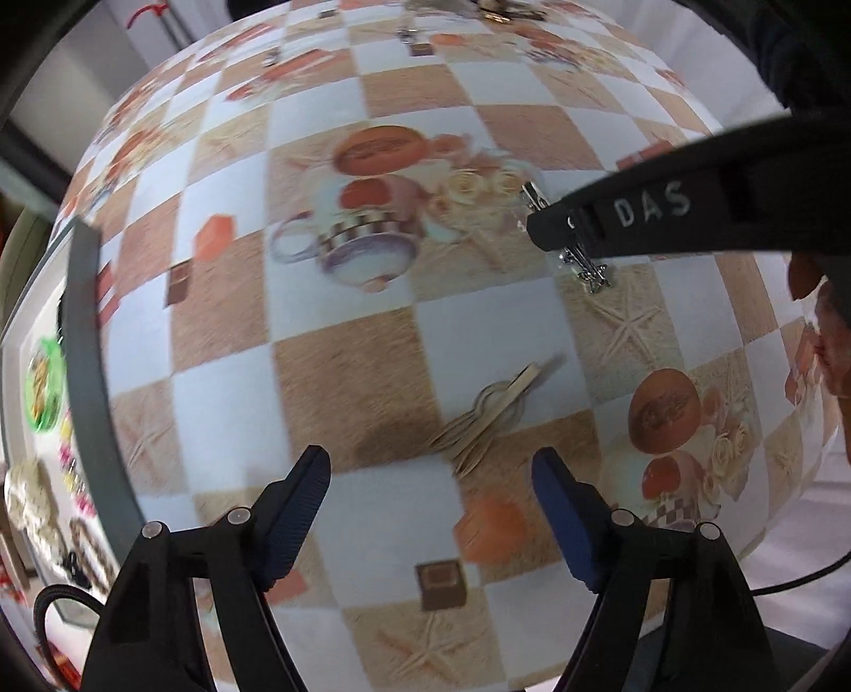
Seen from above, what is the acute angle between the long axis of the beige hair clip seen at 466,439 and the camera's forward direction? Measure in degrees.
48

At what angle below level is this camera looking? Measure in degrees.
78

